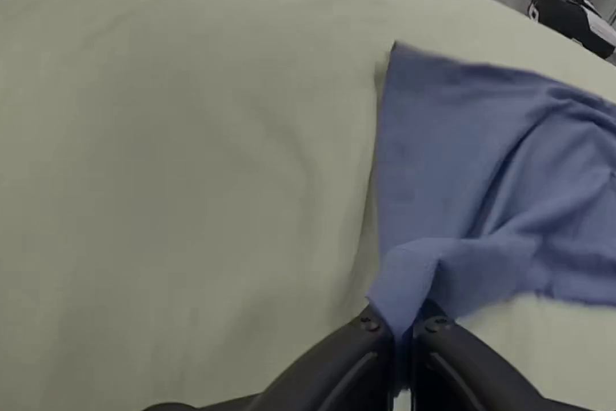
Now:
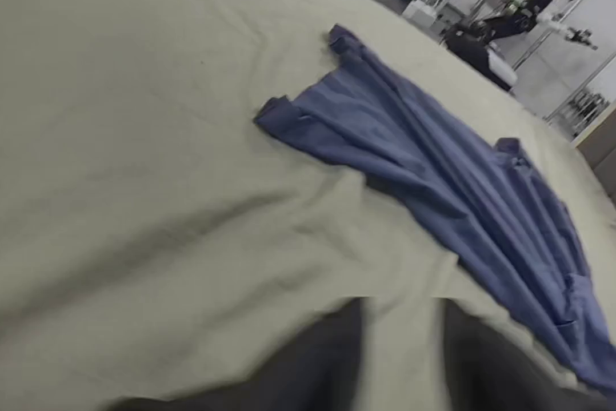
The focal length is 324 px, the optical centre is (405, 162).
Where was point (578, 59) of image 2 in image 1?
out of view
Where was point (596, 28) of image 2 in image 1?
out of view
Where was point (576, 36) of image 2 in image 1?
out of view
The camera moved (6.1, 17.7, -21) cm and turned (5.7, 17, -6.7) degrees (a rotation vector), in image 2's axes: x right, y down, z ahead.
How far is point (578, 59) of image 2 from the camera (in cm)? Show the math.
In image 1: out of view, so can't triangulate
Depth ≈ 277.1 cm
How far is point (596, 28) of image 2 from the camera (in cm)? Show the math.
In image 1: out of view, so can't triangulate
Depth ≈ 267.0 cm
